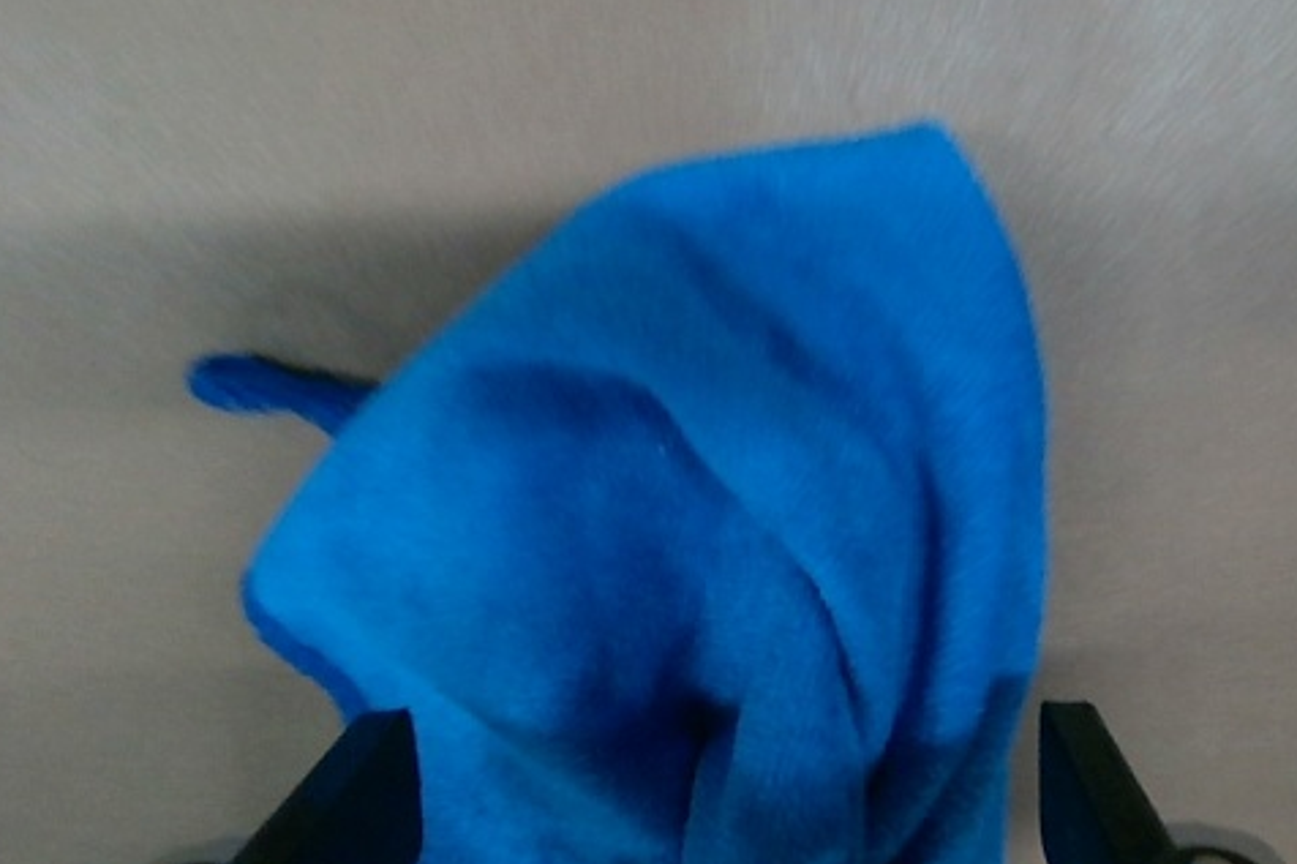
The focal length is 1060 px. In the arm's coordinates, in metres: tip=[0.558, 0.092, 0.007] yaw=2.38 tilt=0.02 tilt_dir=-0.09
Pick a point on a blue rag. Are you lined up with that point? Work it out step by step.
Blue rag: at (679, 541)
Going straight down, the gripper lands at: (729, 726)
Gap right in the image ≈ -0.006 m
Gap up in the image ≈ 0.033 m
Image right, in the arm's axes = (cos(yaw), sin(yaw)) = (cos(2.38), sin(2.38)) = (-0.724, 0.690)
Image up, in the arm's axes = (-sin(yaw), cos(yaw)) = (-0.690, -0.724)
Move = gap right * image right + gap up * image up = -0.006 * (-0.724, 0.690) + 0.033 * (-0.690, -0.724) = (-0.018, -0.028) m
Target = tip + move = (0.558, 0.092) + (-0.018, -0.028) = (0.540, 0.064) m
Length of the move = sqrt((-0.018)^2 + (-0.028)^2) = 0.033 m
Lined up (within 0.02 m)? 0.033 >= 0.02, so no
